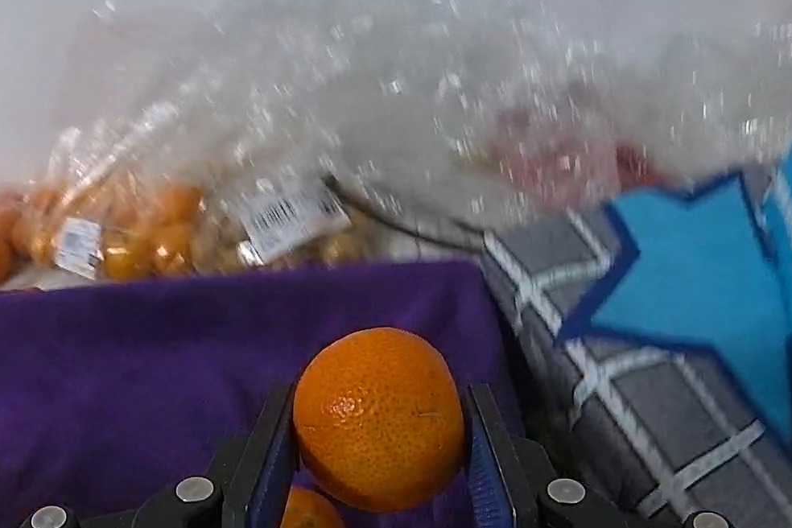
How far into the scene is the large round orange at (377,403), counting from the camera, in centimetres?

Around 9.4 cm.

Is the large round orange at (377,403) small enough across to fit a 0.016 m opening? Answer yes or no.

no

